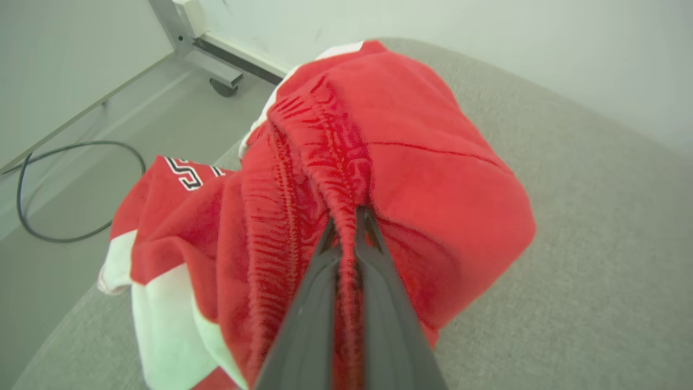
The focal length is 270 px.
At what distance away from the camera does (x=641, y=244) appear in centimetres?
19.0

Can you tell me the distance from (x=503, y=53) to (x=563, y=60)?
0.237 ft

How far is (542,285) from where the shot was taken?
165 millimetres

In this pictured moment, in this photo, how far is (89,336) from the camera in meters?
0.142

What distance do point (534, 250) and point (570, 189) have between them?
0.080 metres

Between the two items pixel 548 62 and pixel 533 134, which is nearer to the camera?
pixel 533 134

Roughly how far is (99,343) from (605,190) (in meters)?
0.378

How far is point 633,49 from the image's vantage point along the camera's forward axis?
0.279 metres

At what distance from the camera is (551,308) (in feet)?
0.516

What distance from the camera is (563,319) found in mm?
154

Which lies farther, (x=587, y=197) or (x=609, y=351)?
(x=587, y=197)

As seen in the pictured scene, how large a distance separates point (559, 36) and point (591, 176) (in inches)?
8.16

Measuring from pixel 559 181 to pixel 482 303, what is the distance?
137mm

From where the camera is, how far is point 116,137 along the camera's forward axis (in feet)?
1.871

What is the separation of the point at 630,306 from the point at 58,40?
81.3 cm

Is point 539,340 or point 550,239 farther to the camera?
point 550,239

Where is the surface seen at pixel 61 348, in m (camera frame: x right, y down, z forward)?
(-0.162, 0.081, 0.140)

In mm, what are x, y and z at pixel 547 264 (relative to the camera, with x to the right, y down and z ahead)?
(135, 39, 173)

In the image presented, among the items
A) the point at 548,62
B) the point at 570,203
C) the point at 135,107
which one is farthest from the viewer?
the point at 135,107

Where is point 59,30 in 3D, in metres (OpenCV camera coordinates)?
(-0.489, -0.302, 0.415)

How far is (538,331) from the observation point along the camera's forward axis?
15.0 cm

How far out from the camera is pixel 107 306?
150mm

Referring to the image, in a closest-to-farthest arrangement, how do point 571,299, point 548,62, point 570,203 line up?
point 571,299 → point 570,203 → point 548,62
